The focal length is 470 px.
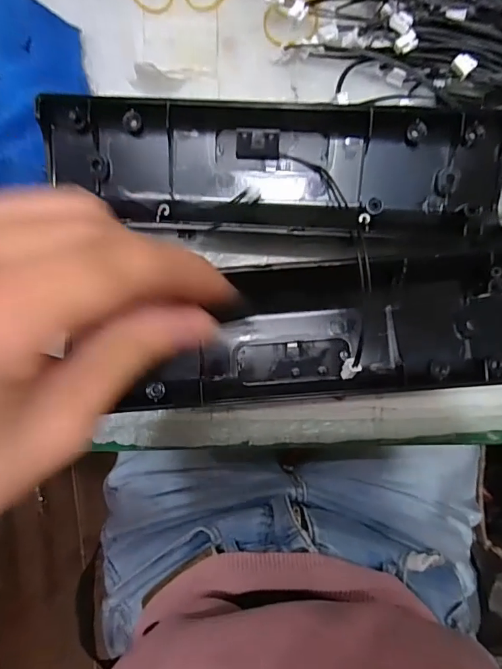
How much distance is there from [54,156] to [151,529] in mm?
331

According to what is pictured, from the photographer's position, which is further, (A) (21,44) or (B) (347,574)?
(B) (347,574)

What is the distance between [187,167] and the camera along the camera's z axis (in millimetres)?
261

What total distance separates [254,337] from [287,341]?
0.018 m

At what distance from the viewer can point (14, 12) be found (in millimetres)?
258

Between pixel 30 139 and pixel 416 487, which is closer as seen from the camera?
pixel 30 139

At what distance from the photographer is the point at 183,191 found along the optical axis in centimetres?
26.2

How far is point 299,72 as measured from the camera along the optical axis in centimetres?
26.8

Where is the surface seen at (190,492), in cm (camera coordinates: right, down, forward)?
(-5.8, 15.2, 44.6)

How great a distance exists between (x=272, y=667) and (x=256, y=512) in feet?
0.525

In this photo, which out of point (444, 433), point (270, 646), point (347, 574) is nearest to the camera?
point (270, 646)

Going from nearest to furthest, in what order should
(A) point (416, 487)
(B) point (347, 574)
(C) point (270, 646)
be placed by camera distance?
1. (C) point (270, 646)
2. (B) point (347, 574)
3. (A) point (416, 487)

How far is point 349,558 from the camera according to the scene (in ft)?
1.235

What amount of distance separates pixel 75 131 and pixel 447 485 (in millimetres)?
432

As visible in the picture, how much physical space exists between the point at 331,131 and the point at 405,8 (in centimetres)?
6.5

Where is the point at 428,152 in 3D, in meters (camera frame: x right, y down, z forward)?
(0.095, -0.097, 0.255)

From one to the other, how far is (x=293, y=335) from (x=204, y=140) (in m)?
0.117

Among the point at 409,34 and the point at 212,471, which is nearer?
the point at 409,34

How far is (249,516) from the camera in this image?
0.387 metres

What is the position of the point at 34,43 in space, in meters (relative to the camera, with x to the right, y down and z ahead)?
(-0.118, -0.158, 0.259)

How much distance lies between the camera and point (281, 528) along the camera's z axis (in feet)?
1.239

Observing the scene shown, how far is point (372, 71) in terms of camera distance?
0.264m

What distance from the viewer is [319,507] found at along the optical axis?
419mm
